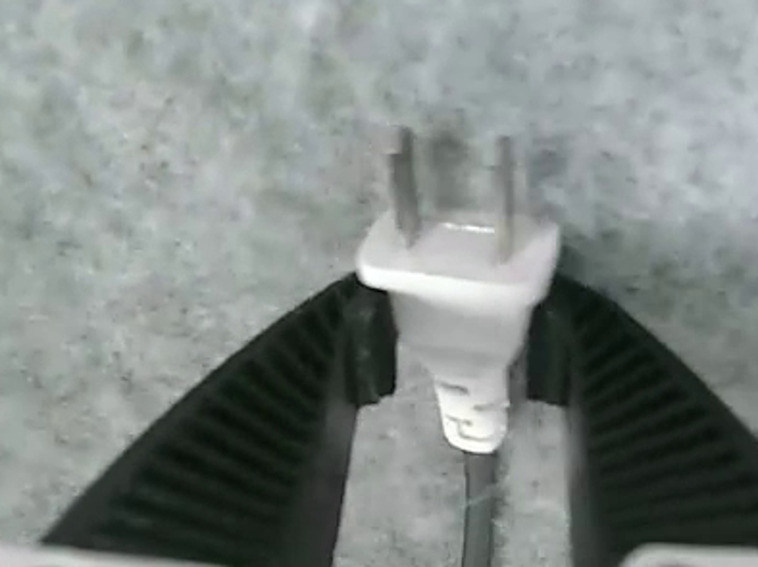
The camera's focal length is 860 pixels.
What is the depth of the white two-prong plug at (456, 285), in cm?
11.0
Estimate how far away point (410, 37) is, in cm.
10.0
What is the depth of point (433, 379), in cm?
12.9
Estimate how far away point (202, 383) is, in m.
0.097
